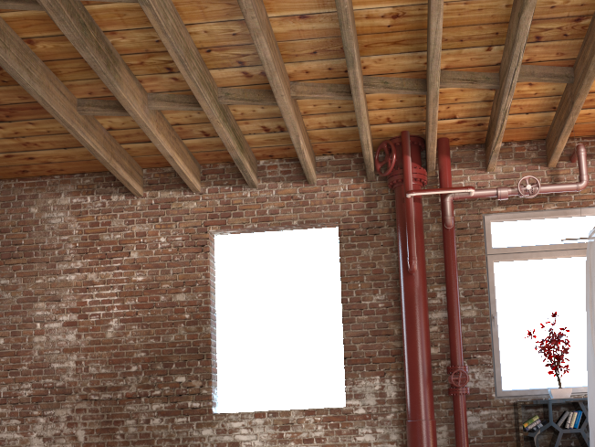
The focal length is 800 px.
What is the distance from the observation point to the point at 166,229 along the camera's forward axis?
821 cm

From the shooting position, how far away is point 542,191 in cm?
736

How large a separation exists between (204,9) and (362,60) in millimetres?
1326

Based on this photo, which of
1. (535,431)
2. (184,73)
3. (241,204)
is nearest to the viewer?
(184,73)

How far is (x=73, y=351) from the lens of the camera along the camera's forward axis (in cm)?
804

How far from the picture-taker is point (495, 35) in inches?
236

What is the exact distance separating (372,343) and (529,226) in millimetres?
1912

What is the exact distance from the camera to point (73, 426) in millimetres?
7858

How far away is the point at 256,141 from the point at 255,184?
48 centimetres

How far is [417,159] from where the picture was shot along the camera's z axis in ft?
25.3

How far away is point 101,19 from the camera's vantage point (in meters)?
5.76

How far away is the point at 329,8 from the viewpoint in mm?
5654

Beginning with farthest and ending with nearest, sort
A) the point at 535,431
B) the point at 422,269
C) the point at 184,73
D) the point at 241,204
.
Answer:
the point at 241,204, the point at 422,269, the point at 535,431, the point at 184,73

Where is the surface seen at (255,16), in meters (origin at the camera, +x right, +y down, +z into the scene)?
(-0.27, -1.28, 5.25)

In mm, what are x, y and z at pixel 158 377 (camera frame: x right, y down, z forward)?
(-1352, 1497, 7854)

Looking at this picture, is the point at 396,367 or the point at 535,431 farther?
the point at 396,367

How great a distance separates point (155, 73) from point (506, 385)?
419 centimetres

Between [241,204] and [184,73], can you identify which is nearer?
[184,73]

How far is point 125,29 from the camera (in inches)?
232

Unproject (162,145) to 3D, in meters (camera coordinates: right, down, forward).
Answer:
(-1.15, -0.65, 7.13)

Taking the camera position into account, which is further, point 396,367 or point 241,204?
point 241,204

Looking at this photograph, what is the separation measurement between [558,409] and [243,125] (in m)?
3.91

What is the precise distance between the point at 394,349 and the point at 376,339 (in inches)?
7.9
